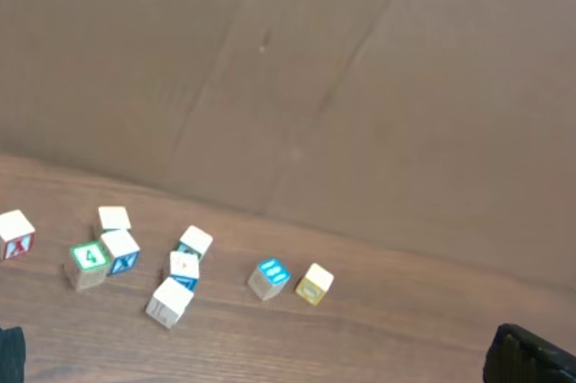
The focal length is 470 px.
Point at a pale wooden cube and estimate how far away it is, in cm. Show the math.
Location: (12, 233)
Edge pixels: (3, 215), (16, 254)
Apparent size = √((16 − 3)² + (254 − 215)²) = 41 px
Actual size ≈ 3.9 cm
Distance from the camera = focal length × actual size / apparent size = 470 × 3.9 / 41 = 44.7 cm
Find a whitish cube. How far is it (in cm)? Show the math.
Location: (170, 299)
Edge pixels: (156, 320), (182, 284)
Apparent size = √((182 − 156)² + (320 − 284)²) = 44 px
Actual size ≈ 4.2 cm
Distance from the camera = focal length × actual size / apparent size = 470 × 4.2 / 44 = 44.9 cm
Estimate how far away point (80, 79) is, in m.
0.50
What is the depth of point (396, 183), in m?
0.65
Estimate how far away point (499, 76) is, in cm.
55.1
